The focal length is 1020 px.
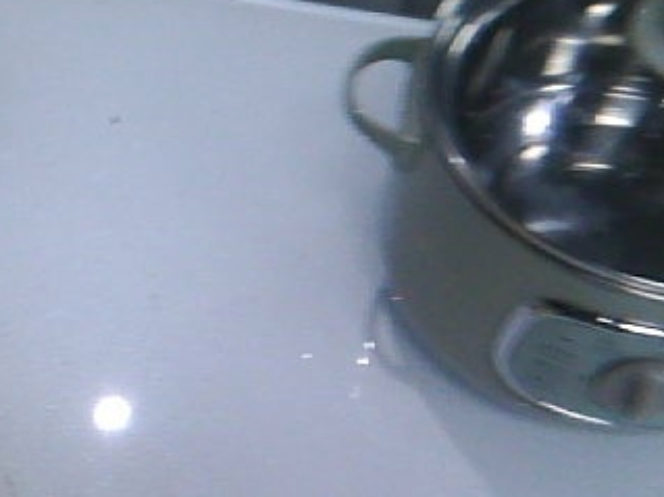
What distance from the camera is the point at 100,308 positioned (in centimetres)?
57.3

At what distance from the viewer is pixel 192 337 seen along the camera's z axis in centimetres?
56.8

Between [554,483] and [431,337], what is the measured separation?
0.096 meters

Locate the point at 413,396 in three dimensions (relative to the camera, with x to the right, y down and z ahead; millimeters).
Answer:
(44, 80, 560)

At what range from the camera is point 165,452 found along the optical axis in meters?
0.525

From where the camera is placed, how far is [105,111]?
66.2 centimetres

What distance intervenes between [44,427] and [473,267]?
23.6 centimetres

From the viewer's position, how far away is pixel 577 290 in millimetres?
450

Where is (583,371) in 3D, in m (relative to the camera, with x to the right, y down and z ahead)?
(0.112, 0.055, 0.475)

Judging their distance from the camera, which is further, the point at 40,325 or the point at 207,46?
the point at 207,46

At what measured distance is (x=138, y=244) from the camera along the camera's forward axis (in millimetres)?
602

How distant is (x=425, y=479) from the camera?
20.93 inches

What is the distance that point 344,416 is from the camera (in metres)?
0.548

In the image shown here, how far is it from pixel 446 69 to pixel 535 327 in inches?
5.06

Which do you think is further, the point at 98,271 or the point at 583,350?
the point at 98,271

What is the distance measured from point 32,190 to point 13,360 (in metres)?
0.122

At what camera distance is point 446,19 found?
518 millimetres

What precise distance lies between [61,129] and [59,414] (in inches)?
8.08

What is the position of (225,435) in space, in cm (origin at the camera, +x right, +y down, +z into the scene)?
(-5.6, 9.9, 53.4)

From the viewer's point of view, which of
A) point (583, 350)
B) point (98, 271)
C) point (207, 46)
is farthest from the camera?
point (207, 46)

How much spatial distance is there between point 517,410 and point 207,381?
0.546 ft

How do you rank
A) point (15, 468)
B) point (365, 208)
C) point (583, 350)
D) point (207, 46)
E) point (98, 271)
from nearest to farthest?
point (583, 350)
point (15, 468)
point (98, 271)
point (365, 208)
point (207, 46)

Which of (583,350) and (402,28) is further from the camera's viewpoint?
(402,28)
